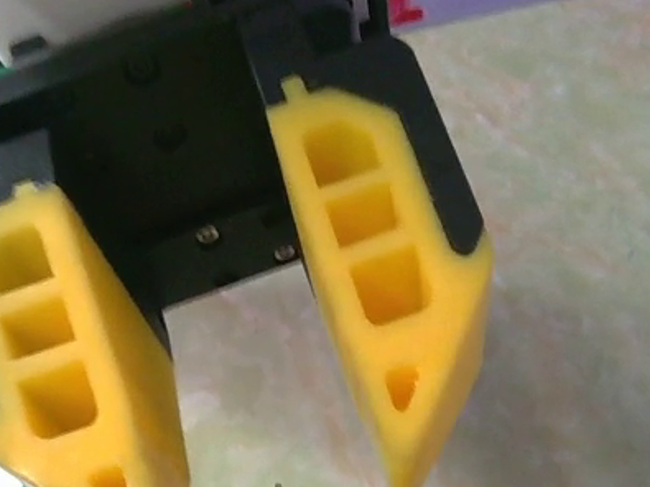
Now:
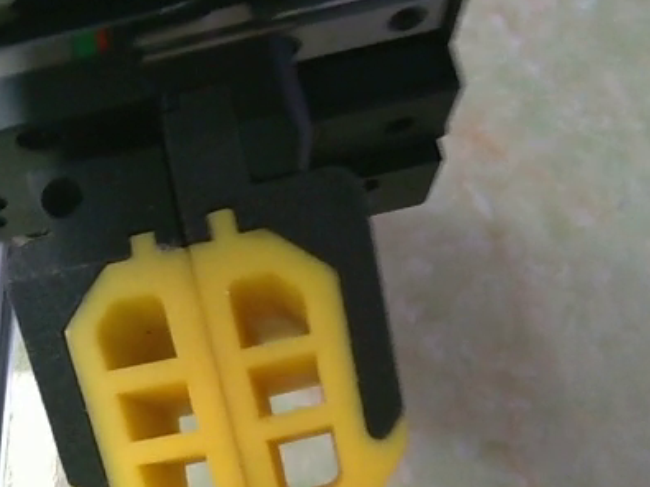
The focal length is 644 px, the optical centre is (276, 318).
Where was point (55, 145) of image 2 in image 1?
moved
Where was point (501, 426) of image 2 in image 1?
[551, 481]
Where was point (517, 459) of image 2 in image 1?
out of view
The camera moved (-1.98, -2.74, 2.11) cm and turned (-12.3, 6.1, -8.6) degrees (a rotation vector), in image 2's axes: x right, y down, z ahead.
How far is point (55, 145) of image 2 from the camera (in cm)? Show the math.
Same point in image 1: it moved, so can't triangulate
Depth ≈ 9.3 cm
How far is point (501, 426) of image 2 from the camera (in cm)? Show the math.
Same point in image 1: (551, 481)
Lens distortion: small
Corrected for the turn = (551, 481) rotated by (12.3, -6.1, 8.6) degrees = (450, 368)
Parallax in y = 368 − 426 = -58 px
Pixels from centre = 368 − 318 = 50 px
Depth = (focal length × move down − pixels from centre × move ahead) / parallax = (644 × (-2.74) − 50 × 2.11) / (-58) = (-1764.56 − 105.5) / (-58) = -1870.06 / (-58) = 32.2 cm
